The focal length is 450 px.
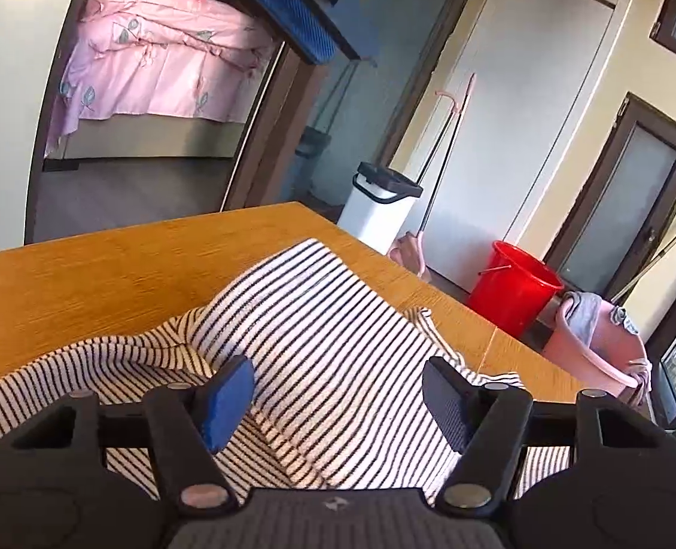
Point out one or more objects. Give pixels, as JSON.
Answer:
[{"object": "black-and-white striped knit garment", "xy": [331, 369]}]

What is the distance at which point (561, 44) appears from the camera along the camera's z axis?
1.563 meters

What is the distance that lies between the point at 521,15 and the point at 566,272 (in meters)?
1.181

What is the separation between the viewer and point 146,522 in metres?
0.048

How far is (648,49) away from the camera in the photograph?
1393mm

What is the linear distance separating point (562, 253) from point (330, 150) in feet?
3.785

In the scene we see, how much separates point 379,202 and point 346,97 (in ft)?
2.105

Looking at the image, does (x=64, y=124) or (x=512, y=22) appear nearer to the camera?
(x=64, y=124)

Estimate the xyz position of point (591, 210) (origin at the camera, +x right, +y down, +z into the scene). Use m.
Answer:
(1.109, -0.274, 1.706)

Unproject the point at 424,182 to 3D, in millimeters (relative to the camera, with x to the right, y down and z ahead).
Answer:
(375, -399, 1873)

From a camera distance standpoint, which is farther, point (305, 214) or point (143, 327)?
point (305, 214)

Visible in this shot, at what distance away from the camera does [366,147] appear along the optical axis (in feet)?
6.435

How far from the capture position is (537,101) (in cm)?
168.0

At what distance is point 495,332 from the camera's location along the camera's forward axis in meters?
0.433

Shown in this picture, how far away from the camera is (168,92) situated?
1.470m

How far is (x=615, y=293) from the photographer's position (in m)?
1.689

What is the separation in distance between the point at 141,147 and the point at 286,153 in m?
0.664
